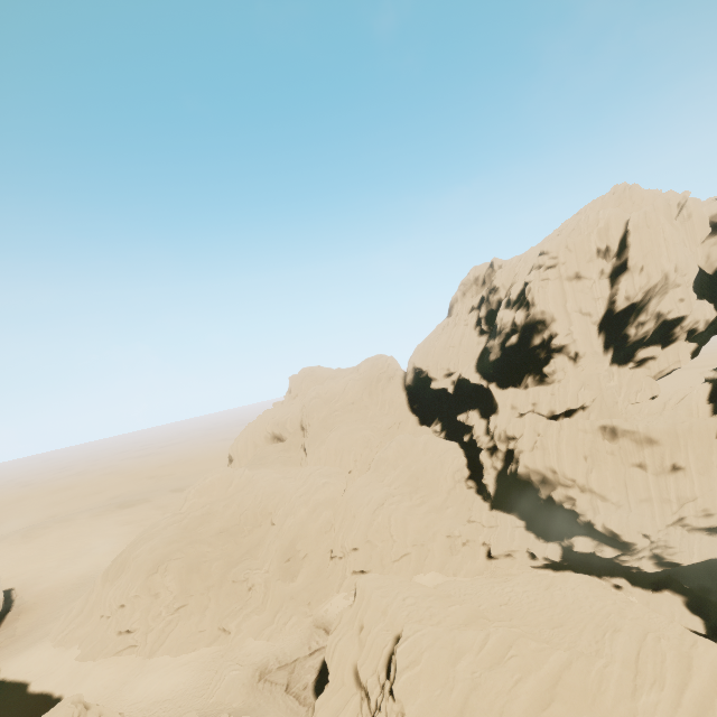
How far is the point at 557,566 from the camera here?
135 feet

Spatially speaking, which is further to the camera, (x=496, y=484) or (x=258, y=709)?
(x=496, y=484)

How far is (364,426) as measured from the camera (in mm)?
62969

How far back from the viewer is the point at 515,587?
30.3 m

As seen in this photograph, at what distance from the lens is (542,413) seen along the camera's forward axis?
41.6m

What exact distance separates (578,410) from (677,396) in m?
10.6

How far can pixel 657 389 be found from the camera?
4375 cm

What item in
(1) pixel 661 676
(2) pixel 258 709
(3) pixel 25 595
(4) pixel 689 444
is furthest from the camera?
(3) pixel 25 595

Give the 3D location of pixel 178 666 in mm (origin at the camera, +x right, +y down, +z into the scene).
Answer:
(-18652, 31900, 37188)

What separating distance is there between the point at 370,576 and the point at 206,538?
27205 mm

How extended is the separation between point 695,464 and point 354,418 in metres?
44.6

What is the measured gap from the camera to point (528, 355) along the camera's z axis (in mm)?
44594

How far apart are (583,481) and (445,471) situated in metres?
18.3

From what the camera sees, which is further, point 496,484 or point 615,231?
point 496,484

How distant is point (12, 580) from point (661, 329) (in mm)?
97831

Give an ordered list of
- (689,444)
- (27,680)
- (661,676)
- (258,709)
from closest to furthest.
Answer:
(661,676), (258,709), (689,444), (27,680)

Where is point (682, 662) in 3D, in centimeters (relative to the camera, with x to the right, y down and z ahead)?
(1835, 1721, 2028)

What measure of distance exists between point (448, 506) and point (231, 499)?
30058 millimetres

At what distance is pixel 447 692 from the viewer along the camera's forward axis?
58.3 feet

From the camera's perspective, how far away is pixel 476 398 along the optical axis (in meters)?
54.4

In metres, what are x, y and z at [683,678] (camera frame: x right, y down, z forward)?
(17.72, 17.41, 19.52)

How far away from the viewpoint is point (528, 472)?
40062 mm

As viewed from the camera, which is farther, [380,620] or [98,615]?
[98,615]
